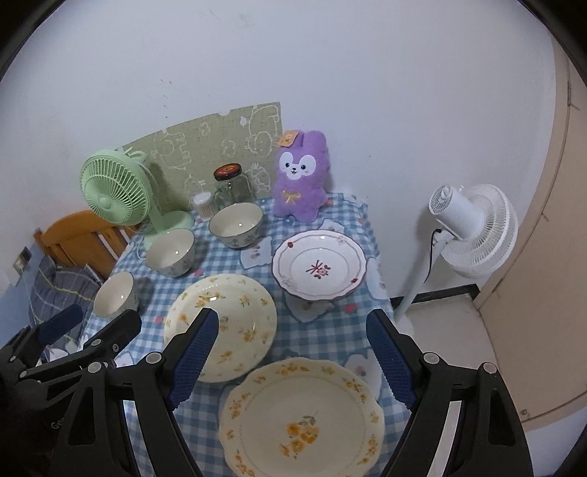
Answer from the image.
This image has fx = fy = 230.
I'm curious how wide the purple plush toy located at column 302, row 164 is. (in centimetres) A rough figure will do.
12 cm
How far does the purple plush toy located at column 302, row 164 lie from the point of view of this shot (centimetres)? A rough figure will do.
49 cm
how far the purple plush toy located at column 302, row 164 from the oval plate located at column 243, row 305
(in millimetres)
329 mm
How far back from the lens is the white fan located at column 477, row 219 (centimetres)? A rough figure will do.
45 cm
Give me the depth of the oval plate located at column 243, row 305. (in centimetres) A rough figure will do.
39 cm
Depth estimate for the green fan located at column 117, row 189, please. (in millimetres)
358 mm
